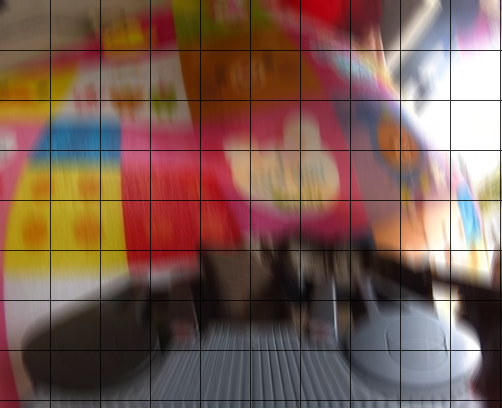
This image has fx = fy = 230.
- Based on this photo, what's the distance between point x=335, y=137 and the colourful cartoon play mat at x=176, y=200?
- About 22.2 cm.
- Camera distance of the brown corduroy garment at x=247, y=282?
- About 13.0 cm.
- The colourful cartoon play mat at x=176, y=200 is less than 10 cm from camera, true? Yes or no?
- No.
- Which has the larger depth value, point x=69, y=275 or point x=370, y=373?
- Point x=69, y=275.
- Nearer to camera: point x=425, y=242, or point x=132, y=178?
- Point x=132, y=178.
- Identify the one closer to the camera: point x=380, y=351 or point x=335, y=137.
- Point x=380, y=351.
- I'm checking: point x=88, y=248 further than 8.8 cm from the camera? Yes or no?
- Yes.
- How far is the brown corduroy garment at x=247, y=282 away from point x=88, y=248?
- About 10.7 cm.
